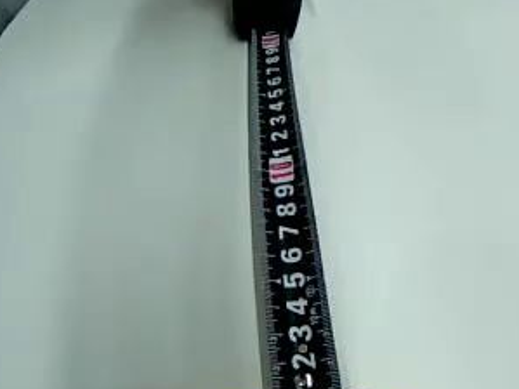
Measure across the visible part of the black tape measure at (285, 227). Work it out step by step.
Actual size ≈ 2.2 cm
Edge pixels: (258, 232), (314, 223)
Size in pixels = √((314 - 258)² + (232 - 223)²) = 57 px
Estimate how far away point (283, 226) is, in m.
0.144
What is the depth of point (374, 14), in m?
0.238
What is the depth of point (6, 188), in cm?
16.1
